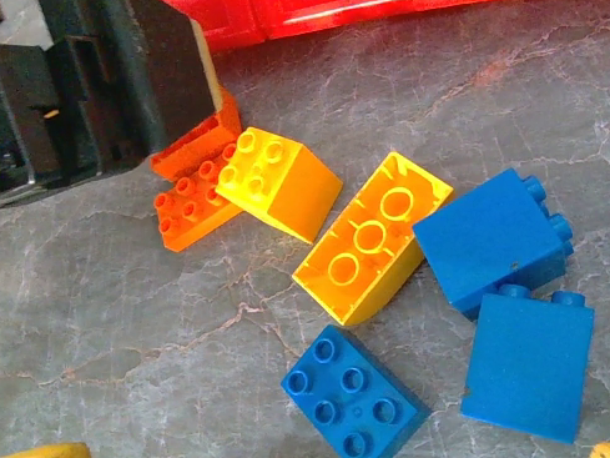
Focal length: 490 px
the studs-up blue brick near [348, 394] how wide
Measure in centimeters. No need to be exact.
3 cm
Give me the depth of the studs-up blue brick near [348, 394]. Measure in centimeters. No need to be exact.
18 cm
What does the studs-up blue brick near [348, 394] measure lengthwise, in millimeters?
50 mm
